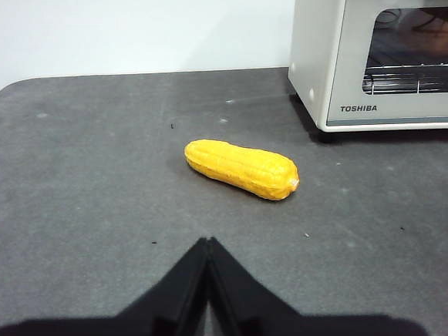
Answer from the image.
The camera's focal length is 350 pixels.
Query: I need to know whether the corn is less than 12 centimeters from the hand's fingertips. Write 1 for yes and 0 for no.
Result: 0
